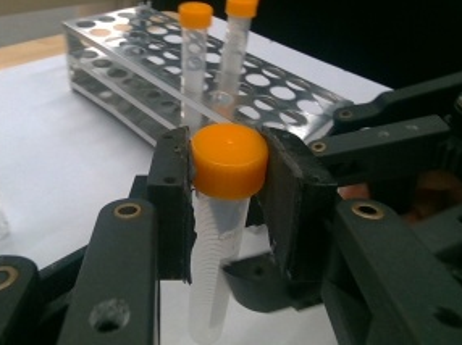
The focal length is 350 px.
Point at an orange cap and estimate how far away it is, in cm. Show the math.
Pixel: (194, 10)
Endpoints: (180, 15), (212, 15)
Apparent span = 212 - 180 = 32 px
Physical span ≈ 2.0 cm
Depth = focal length × physical span / apparent span = 350 × 2.0 / 32 = 21.9 cm
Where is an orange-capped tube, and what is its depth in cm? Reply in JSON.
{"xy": [235, 178], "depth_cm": 9.0}
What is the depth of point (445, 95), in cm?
13.1
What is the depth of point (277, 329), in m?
0.196
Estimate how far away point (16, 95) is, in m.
0.350
